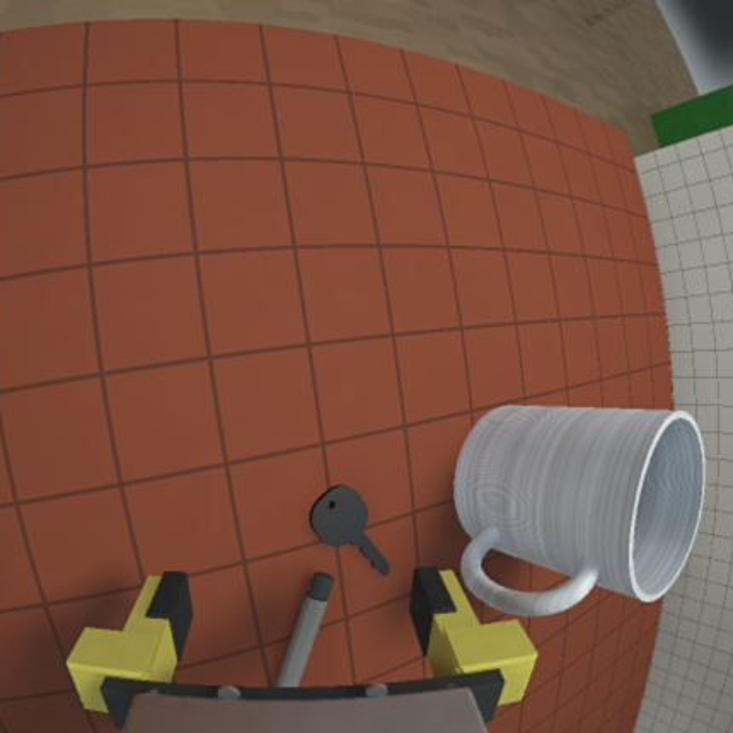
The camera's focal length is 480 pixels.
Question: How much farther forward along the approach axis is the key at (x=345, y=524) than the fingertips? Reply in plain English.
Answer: Close to 6.6 centimeters.

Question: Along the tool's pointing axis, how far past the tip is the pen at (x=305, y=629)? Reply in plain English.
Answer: 4.2 centimeters ahead.

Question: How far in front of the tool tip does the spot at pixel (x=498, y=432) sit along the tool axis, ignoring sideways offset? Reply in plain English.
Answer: That'd be 8.8 centimeters.

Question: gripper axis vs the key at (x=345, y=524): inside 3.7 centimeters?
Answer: yes

